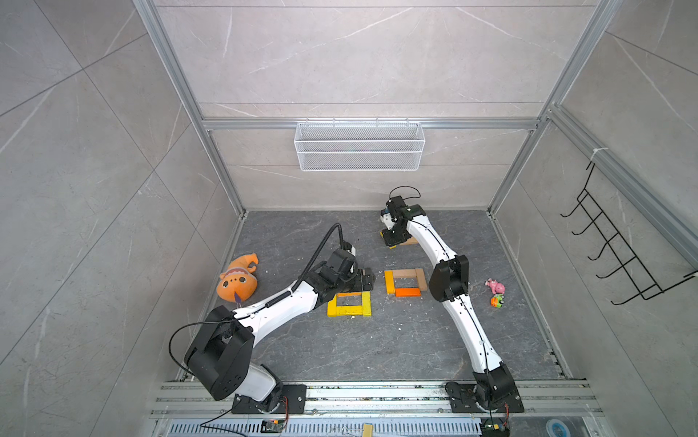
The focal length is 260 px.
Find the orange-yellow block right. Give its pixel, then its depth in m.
(390, 282), 0.984 m
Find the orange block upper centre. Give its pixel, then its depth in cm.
(405, 292), 96.6 cm
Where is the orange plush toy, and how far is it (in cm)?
(238, 284), 88.4 cm
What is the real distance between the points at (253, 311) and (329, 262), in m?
0.23
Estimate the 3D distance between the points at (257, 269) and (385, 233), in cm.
51.3
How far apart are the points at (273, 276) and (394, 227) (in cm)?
49.2
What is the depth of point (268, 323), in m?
0.48
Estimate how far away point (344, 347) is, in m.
0.85
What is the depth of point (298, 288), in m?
0.57
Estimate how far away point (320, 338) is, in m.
0.86
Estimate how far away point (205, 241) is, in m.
0.99
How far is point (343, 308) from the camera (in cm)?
91.7
